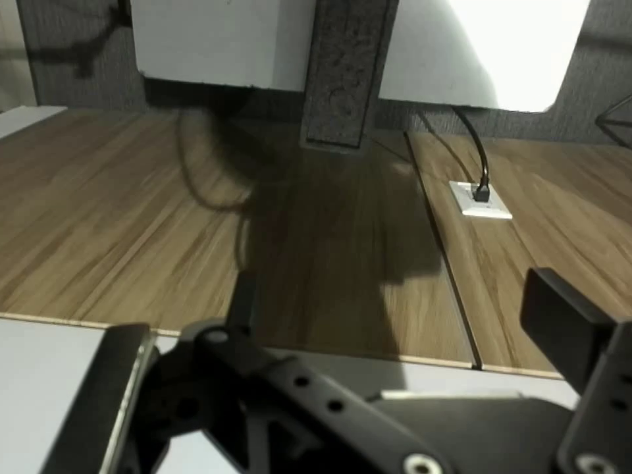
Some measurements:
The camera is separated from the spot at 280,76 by 34.6 centimetres.
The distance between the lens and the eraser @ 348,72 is 32.4 centimetres.
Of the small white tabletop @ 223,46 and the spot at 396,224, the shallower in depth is the small white tabletop @ 223,46.
